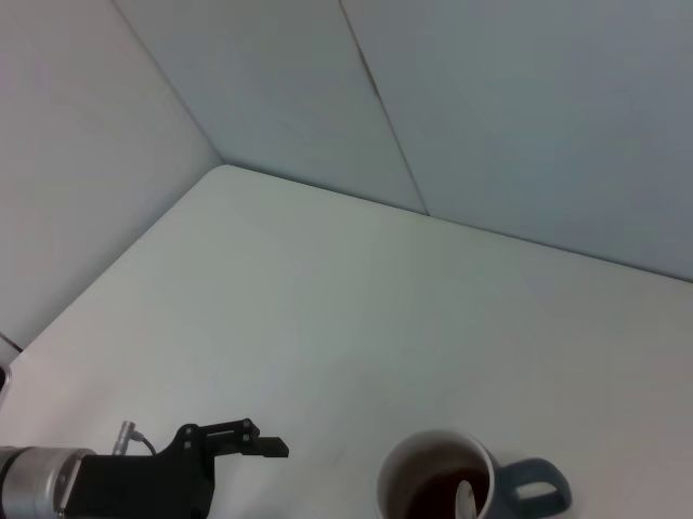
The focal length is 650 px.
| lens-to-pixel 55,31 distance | 0.782m |
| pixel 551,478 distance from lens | 0.412m |
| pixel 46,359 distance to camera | 0.801m |
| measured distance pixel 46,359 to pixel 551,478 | 0.630m |
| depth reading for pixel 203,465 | 0.451m |
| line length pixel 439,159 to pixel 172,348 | 0.358m |
